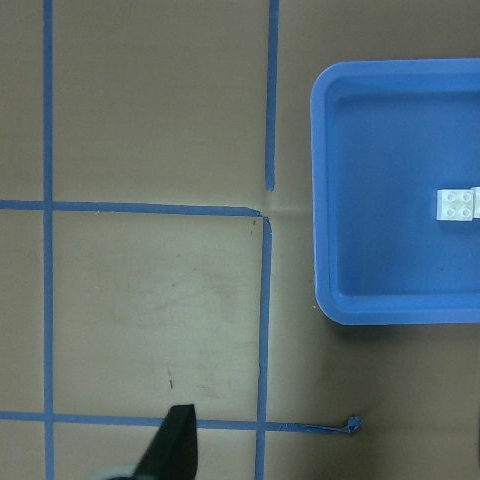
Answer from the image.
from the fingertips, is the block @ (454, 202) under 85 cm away Yes
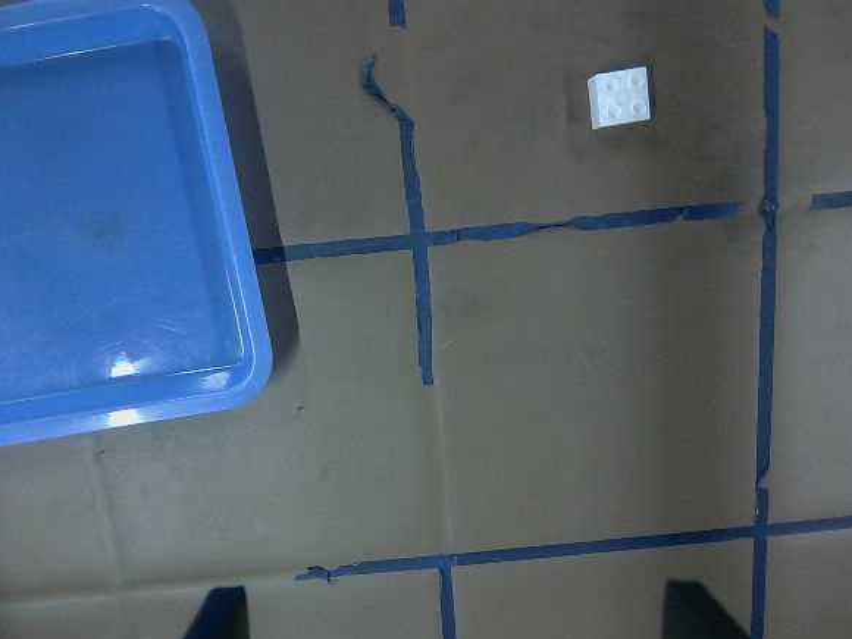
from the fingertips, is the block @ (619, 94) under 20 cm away No
